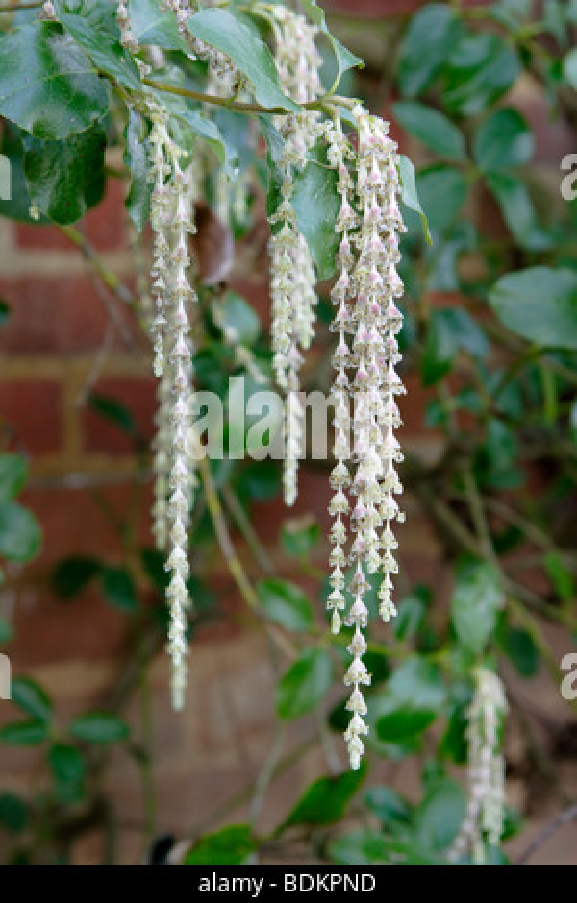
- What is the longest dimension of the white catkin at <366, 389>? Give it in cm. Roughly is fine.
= 20
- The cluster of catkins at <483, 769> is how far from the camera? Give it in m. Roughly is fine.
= 0.69
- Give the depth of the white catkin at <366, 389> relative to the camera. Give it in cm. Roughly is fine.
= 48
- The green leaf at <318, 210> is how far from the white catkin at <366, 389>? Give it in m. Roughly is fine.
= 0.06
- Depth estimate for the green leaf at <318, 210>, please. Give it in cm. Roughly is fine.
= 49
